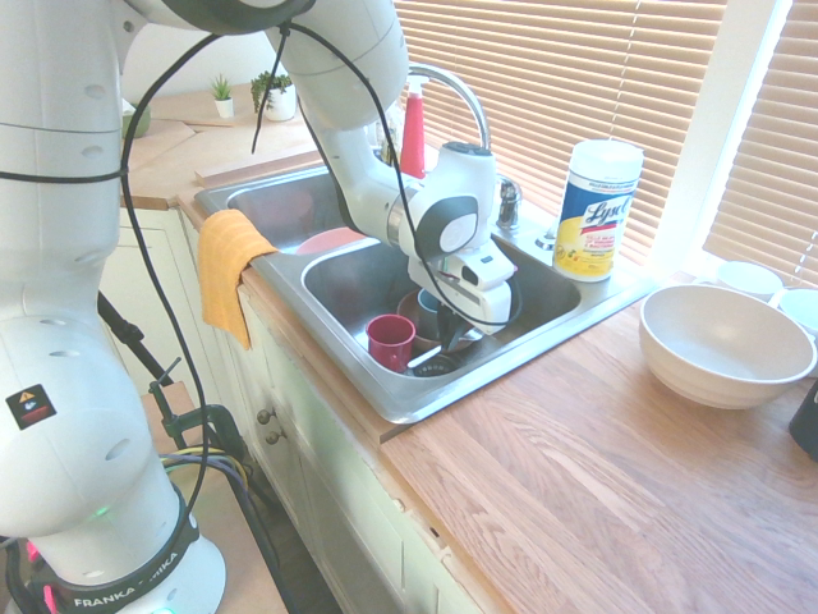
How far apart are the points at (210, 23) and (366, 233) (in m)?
0.396
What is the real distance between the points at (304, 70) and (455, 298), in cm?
42.7
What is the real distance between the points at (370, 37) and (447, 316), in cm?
48.5
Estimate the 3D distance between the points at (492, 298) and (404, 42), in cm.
36.4
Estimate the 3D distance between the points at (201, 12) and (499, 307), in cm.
52.8
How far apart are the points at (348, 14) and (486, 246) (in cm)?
39.8
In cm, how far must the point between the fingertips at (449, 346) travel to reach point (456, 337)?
3.1
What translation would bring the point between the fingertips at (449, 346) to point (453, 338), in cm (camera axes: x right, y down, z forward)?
0.4, -1.5, -3.0
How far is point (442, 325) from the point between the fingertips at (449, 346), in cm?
4.7
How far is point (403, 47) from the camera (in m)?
0.434
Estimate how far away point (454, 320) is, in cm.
80.2
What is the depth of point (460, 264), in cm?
69.9
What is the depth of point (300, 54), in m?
0.399
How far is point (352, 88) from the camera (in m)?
0.424
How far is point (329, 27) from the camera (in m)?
0.378
